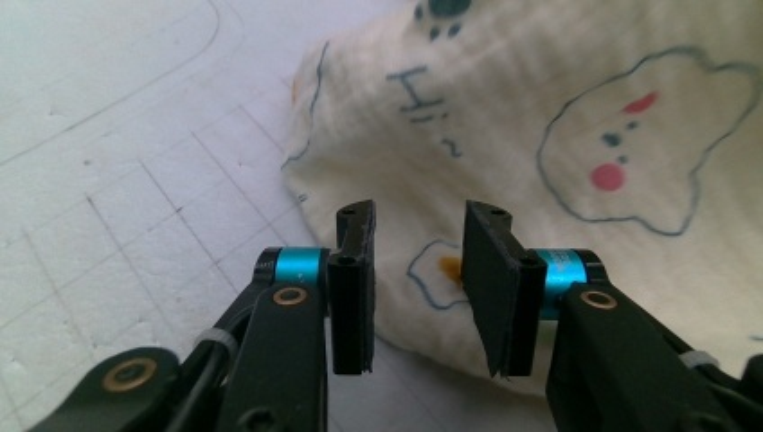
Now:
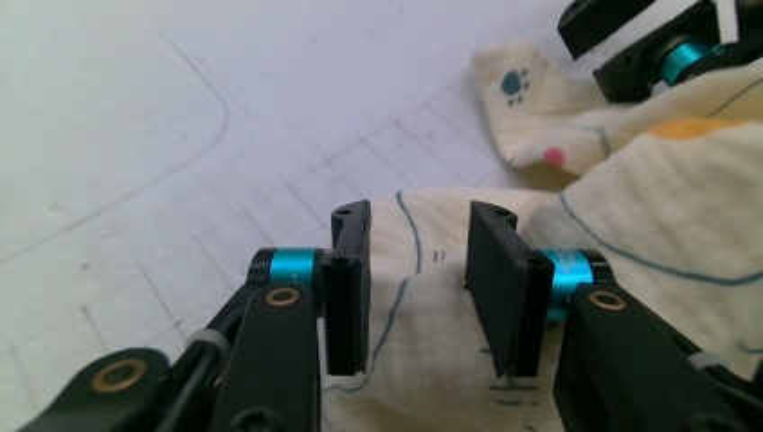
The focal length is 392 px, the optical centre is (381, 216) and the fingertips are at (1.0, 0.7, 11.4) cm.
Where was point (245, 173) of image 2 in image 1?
[239, 72]
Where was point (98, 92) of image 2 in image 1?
[88, 4]
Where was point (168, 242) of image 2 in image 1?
[165, 137]
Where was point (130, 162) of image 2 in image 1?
[124, 67]
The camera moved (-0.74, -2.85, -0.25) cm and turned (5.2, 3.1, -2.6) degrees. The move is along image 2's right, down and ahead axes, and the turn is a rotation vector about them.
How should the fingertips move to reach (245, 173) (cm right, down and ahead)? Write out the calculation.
In image 1: (239, 72)
Lens distortion: small
Without the rotation = (239, 72) rotated by (-5.2, -3.1, 2.6) degrees = (225, 102)
Parallax in y = 102 - 173 = -71 px
Pixels from centre = 102 - 216 = -114 px
Depth = (focal length * move down - pixels from centre * move ahead) / parallax = (392 * (-2.85) - (-114) * (-0.25)) / (-71) = (-1117.2 - 28.5) / (-71) = -1145.7 / (-71) = 16.1 cm
Right of the camera = (x - centre x) * depth / focal length = (245 - 381) * 16.1 / 392 = -5.6 cm
Down from the camera = (y - centre y) * depth / focal length = (173 - 216) * 16.1 / 392 = -1.8 cm
Offset = (right, down, depth) - fingertips = (-5.6, -1.8, 16.1) - (1.0, 0.7, 11.4) = (-6.6, -2.5, 4.7) cm
Would the fingertips close on that exact spot? no
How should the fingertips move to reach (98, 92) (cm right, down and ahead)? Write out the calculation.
In image 1: (88, 4)
Lens distortion: small
Without the rotation = (88, 4) rotated by (-5.2, -3.1, 2.6) degrees = (77, 27)
Parallax in y = 27 - 92 = -65 px
Pixels from centre = 27 - 216 = -189 px
Depth = (focal length * move down - pixels from centre * move ahead) / parallax = (392 * (-2.85) - (-189) * (-0.25)) / (-65) = (-1117.2 - 47.25) / (-65) = -1164.45 / (-65) = 17.9 cm
Right of the camera ≈ -13.1 cm
Down from the camera ≈ -5.7 cm
Offset = (right, down, depth) - fingertips = (-13.1, -5.7, 17.9) - (1.0, 0.7, 11.4) = (-14.1, -6.4, 6.5) cm
Would the fingertips close on that exact spot? no
